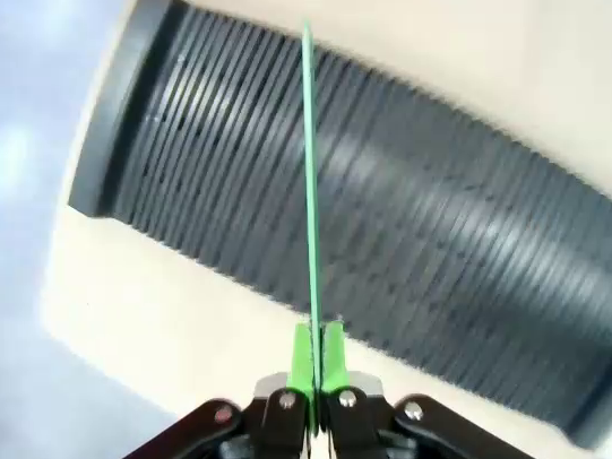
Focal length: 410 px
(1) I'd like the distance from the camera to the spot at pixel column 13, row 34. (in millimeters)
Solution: 1283 mm
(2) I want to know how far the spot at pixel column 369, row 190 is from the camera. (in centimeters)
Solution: 27.0 cm
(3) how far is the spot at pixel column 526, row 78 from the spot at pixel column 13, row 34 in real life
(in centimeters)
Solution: 189.6 cm
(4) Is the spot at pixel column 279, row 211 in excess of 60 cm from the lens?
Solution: nope
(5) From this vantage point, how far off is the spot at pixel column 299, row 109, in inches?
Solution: 10.6 in
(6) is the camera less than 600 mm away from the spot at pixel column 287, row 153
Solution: yep
